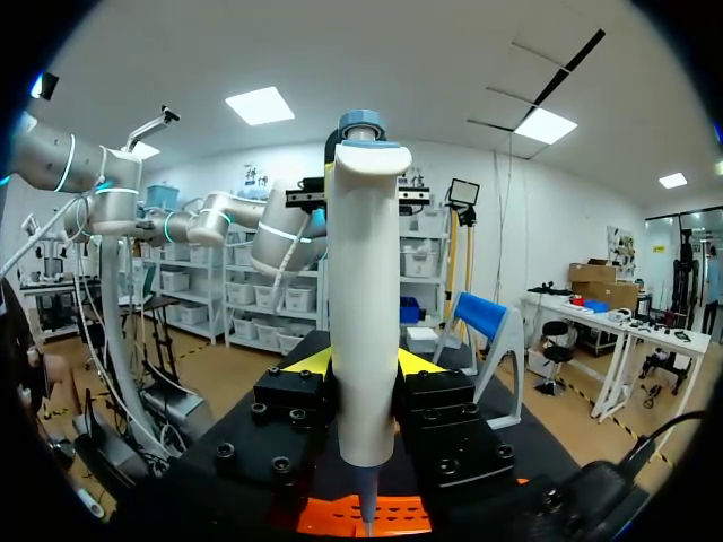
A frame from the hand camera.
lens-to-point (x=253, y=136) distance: 8.4 feet
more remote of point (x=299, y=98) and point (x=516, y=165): point (x=516, y=165)
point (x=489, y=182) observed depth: 8.6 feet
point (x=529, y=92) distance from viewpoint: 4.3 feet
